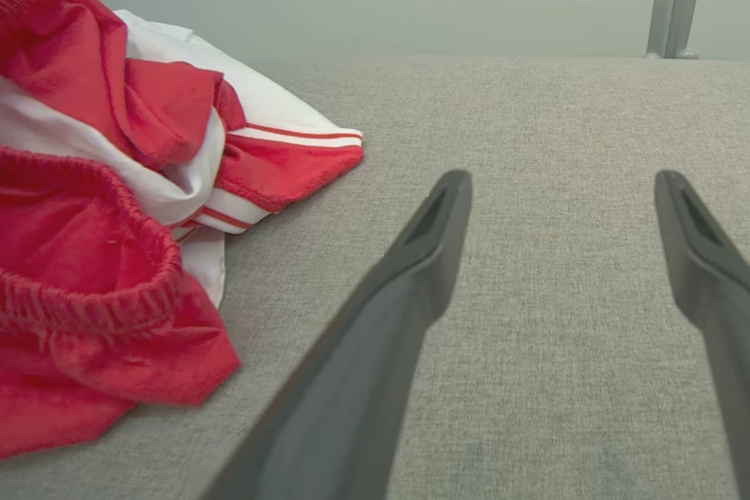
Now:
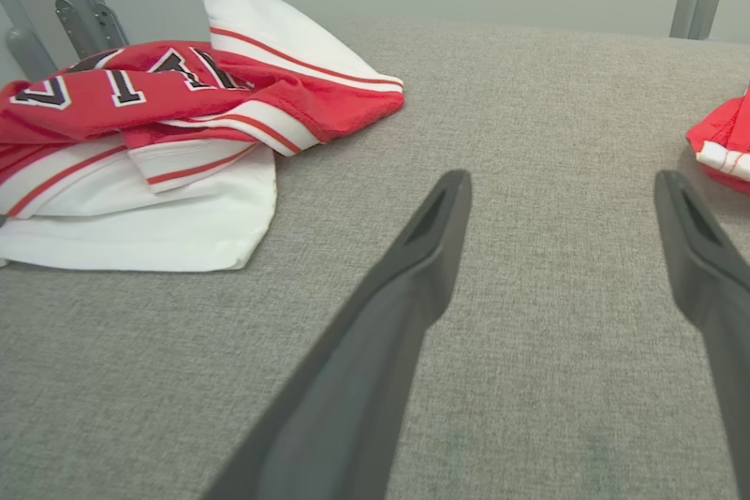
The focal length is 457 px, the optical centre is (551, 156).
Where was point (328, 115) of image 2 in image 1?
[278, 184]
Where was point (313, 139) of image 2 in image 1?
[262, 212]
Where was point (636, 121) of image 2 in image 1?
[607, 159]
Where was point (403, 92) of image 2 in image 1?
[362, 144]
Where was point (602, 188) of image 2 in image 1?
[572, 240]
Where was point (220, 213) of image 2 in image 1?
hidden
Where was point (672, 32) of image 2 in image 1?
[648, 50]
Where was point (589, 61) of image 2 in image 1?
[558, 94]
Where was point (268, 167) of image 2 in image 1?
[216, 244]
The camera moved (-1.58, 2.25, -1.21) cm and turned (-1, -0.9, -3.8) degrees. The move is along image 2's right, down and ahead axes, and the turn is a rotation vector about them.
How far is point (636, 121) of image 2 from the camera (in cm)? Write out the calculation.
Match in image 1: (607, 159)
Lens distortion: small
Without the rotation = (607, 159) rotated by (1, 0.9, 3.8) degrees = (614, 155)
Disparity in y = 155 - 121 = 34 px
Pixels from centre = 155 - 156 = -1 px
Depth = (focal length · move down - pixels from centre · move ahead) / disparity = (457 · 2.25 - (-1) · (-1.21)) / 34 = (1028.25 - 1.21) / 34 = 1027.04 / 34 = 30.2 cm
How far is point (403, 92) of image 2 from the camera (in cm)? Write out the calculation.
Match in image 1: (362, 144)
Lens distortion: small
Without the rotation = (362, 144) rotated by (1, 0.9, 3.8) degrees = (372, 124)
Disparity in y = 124 - 92 = 32 px
Pixels from centre = 124 - 156 = -32 px
Depth = (focal length · move down - pixels from centre · move ahead) / disparity = (457 · 2.25 - (-32) · (-1.21)) / 32 = (1028.25 - 38.72) / 32 = 989.53 / 32 = 30.9 cm
